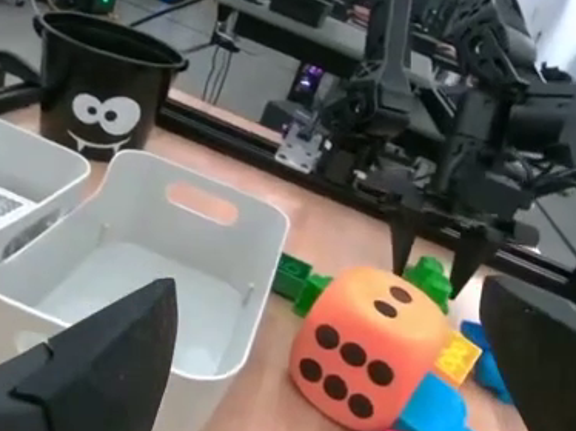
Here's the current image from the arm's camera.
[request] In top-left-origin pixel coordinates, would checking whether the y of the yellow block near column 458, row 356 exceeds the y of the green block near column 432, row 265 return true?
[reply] Yes.
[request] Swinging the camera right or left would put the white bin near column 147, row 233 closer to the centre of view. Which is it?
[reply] Left.
